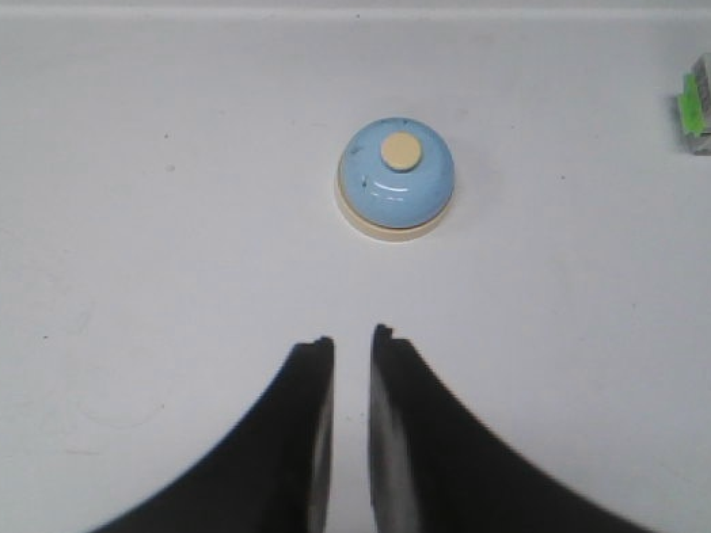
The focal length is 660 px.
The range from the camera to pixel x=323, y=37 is 39 cm.
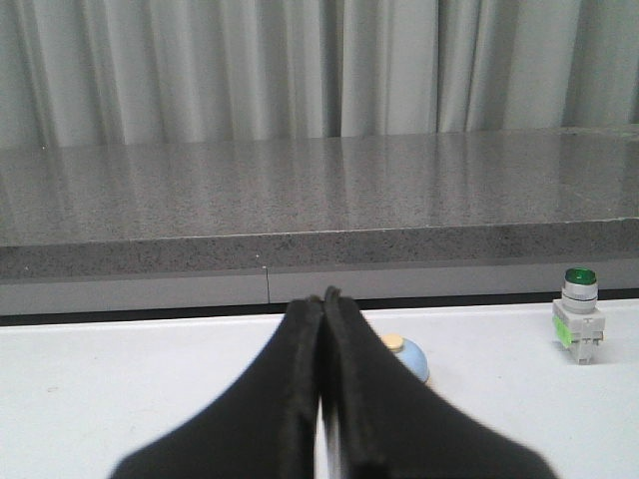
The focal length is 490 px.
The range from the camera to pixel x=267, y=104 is 111 cm.
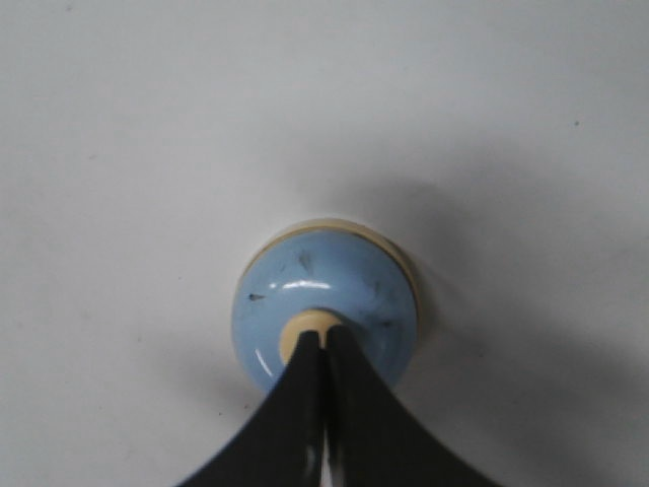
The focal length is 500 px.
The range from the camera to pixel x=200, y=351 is 18 cm.
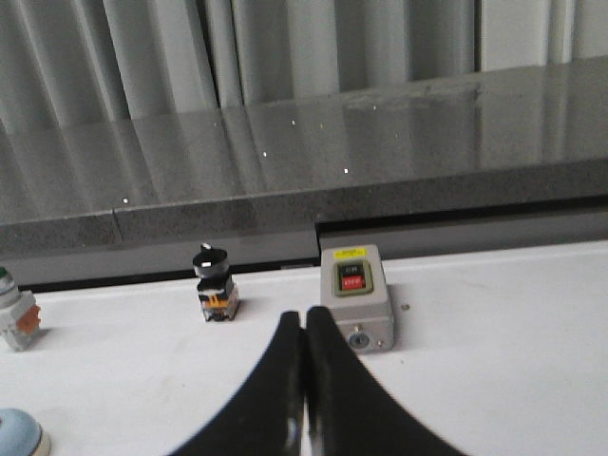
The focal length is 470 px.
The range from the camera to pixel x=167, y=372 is 41 cm.
